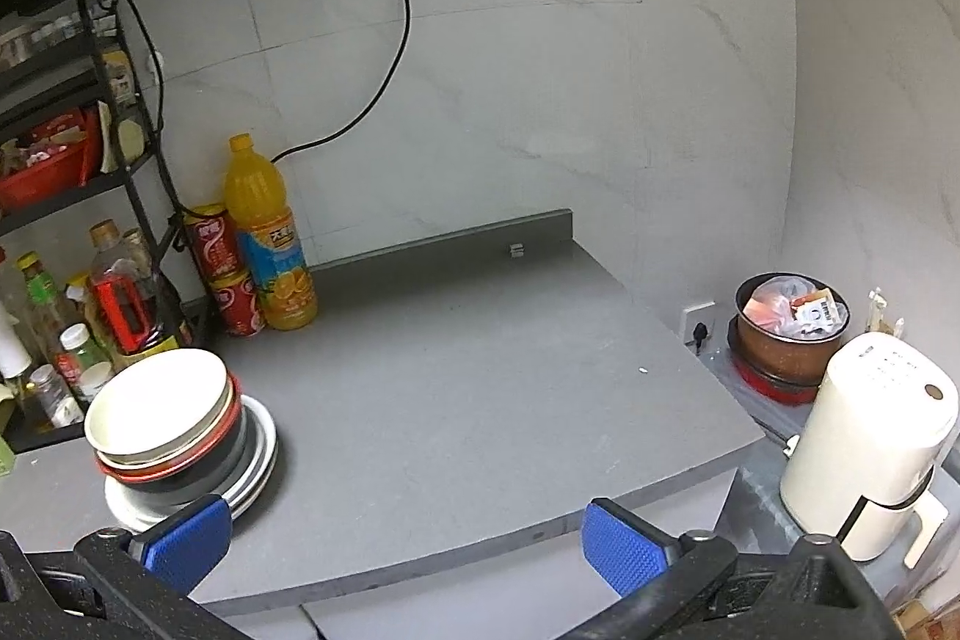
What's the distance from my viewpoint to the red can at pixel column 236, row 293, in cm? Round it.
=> Roughly 73 cm.
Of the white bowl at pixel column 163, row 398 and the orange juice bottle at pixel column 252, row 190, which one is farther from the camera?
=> I'd go with the orange juice bottle.
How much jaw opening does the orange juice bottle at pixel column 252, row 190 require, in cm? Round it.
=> About 8 cm.
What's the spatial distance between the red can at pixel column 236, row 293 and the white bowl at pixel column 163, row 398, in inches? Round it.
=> Straight line: 11 in.
